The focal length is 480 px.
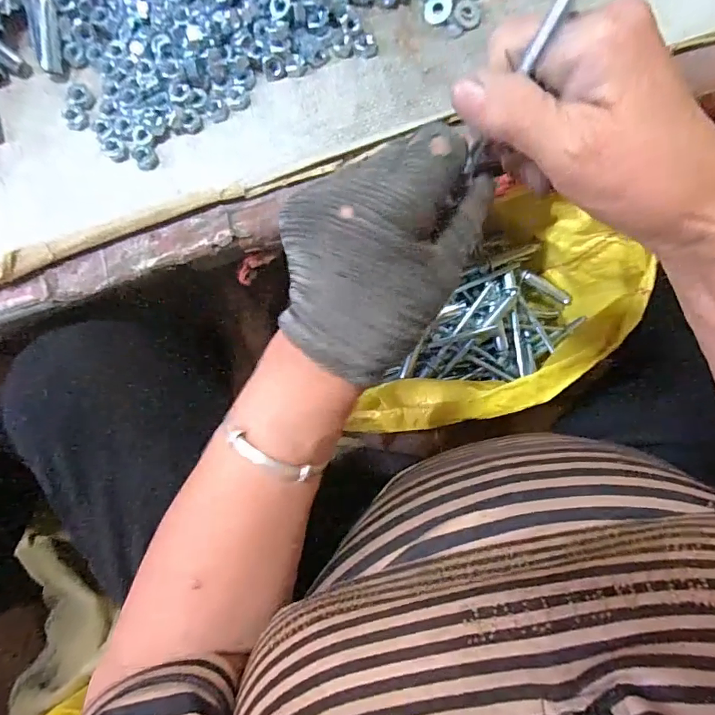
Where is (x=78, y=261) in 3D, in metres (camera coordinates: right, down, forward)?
(-0.180, -0.063, 0.312)

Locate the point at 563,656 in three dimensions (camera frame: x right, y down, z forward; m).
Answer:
(0.076, 0.110, 0.177)

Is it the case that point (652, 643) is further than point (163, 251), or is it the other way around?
point (163, 251)

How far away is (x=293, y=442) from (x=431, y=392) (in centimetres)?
18.9

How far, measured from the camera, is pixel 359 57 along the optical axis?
0.319 meters

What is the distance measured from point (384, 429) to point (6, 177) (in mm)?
313

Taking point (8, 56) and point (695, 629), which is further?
point (8, 56)

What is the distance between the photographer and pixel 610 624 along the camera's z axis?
17.8 cm

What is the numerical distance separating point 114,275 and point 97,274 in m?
0.011

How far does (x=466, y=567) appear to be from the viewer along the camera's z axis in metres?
0.229

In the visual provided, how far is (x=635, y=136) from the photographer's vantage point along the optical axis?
0.575 feet

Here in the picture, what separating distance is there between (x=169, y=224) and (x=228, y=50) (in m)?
0.118

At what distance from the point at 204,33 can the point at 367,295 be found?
0.224 metres

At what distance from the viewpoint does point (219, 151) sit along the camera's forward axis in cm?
31.4

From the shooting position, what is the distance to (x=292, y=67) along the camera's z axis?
315 mm

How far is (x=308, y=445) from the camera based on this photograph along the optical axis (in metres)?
0.244

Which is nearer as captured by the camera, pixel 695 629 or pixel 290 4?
pixel 695 629

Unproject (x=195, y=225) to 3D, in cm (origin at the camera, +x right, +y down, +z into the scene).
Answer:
(-10.5, -8.7, 31.3)

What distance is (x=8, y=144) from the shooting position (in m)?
0.314

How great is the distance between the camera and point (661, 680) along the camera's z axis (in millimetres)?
159

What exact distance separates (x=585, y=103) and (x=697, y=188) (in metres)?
0.053
